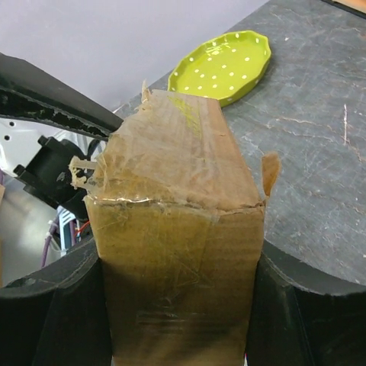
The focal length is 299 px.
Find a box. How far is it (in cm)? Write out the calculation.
Pixel: (177, 191)
Opposite edges: (89, 218), (261, 249)
Span in pixels = sqrt((261 - 89)^2 + (249 - 218)^2) = 175 px
Actual span ≈ 5.2 cm
Distance = focal length * actual span / span in pixels = 299 * 5.2 / 175 = 8.9 cm
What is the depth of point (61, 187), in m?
0.400
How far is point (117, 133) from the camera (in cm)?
10.8
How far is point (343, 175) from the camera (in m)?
0.335
